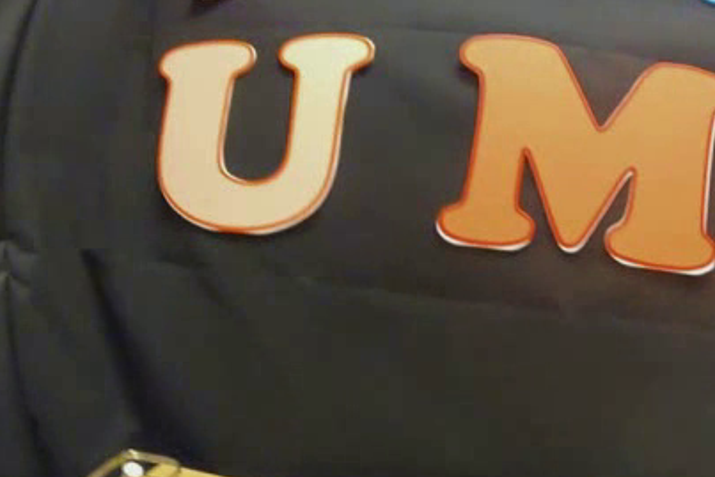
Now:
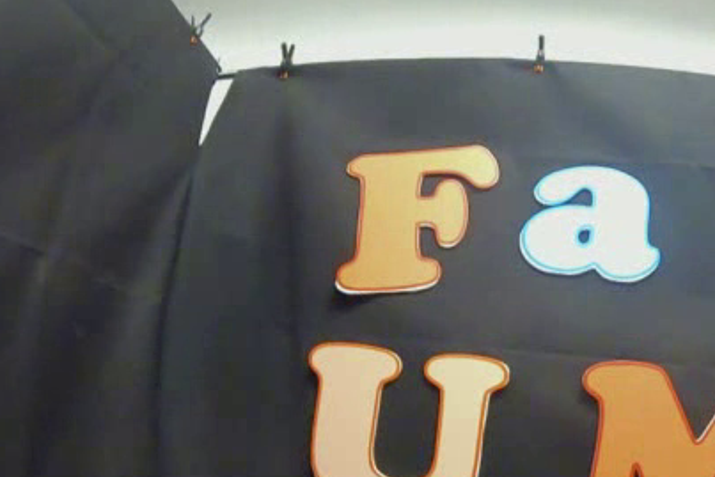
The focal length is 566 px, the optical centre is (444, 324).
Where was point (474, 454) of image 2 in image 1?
[332, 139]
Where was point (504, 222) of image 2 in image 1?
out of view
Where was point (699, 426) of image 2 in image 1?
[604, 112]
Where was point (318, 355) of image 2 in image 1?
[169, 60]
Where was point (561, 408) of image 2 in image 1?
[434, 85]
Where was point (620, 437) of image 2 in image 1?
[504, 116]
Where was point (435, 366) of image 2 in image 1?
[292, 49]
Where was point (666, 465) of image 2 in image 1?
[563, 154]
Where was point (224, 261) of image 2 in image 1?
[85, 2]
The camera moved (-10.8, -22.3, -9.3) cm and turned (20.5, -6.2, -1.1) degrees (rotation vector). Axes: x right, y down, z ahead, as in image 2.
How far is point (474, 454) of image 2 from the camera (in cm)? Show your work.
Match in image 1: (332, 139)
Lens distortion: too large to triangulate
Estimated depth ≈ 85.4 cm
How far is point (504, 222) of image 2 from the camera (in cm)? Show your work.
Match in image 1: out of view, so can't triangulate
Estimated depth ≈ 95.3 cm
